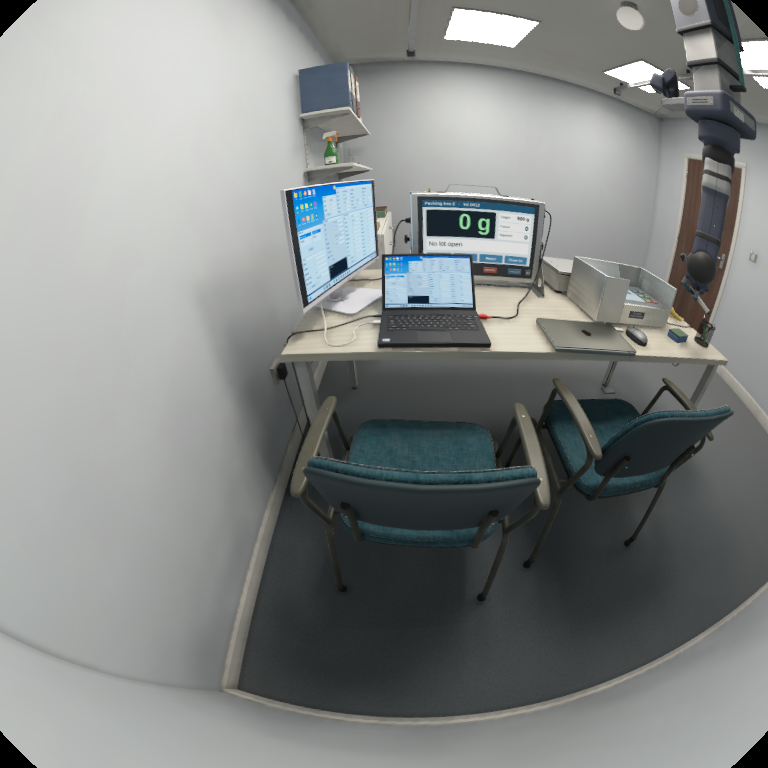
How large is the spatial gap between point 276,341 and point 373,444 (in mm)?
686

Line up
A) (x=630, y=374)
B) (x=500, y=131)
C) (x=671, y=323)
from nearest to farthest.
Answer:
(x=671, y=323)
(x=630, y=374)
(x=500, y=131)

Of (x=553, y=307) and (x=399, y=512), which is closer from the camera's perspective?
(x=399, y=512)

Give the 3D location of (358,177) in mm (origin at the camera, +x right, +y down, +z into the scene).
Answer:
(-255, -2064, 2642)

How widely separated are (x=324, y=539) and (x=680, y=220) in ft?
14.25

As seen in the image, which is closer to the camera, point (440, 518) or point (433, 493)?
point (433, 493)

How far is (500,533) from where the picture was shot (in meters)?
1.10

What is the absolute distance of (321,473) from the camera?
1.451ft

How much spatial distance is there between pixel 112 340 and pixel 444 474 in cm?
66.0

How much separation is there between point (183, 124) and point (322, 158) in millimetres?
1626

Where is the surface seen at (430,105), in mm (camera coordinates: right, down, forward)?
(446, -2669, 2126)

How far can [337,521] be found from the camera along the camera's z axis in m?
1.20

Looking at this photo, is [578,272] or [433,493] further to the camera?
[578,272]

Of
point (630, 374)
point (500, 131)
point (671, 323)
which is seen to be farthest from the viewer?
point (500, 131)

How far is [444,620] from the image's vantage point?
847mm

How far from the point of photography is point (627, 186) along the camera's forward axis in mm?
2280

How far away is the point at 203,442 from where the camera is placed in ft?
2.54

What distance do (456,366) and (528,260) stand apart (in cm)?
97.9

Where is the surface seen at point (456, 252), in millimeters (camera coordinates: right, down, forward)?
(297, -538, 1177)

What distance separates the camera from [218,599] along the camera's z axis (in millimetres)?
709

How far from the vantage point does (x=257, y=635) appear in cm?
79.5

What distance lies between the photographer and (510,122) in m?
2.14

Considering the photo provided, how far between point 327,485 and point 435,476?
19.8 cm
